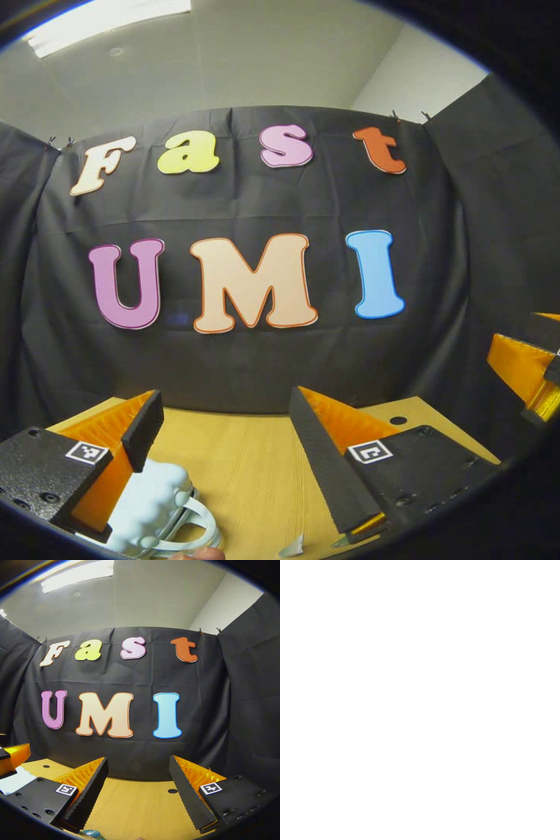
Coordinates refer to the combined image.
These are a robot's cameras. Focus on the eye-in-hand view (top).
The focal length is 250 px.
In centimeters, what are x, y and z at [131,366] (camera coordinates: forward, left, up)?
(61.6, 44.1, -30.3)

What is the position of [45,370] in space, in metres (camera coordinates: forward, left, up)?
(0.556, 0.851, -0.392)

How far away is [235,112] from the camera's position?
679mm

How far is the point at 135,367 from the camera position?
61.6cm

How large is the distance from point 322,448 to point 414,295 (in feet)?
2.396

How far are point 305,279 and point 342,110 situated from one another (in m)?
0.756

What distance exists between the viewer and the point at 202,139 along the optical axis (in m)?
0.664

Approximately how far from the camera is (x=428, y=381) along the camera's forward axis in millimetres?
634

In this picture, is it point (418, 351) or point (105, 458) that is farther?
point (418, 351)

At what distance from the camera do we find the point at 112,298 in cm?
61.1

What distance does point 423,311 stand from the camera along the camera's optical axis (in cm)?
69.2

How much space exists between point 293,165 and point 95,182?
672mm

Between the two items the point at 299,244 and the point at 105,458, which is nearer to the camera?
the point at 105,458

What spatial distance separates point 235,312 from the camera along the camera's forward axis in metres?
0.637

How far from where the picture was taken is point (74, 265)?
603 mm

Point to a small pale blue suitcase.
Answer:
[150,497]

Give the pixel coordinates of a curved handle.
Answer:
[203,519]

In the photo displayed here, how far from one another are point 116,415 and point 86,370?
2.681 feet
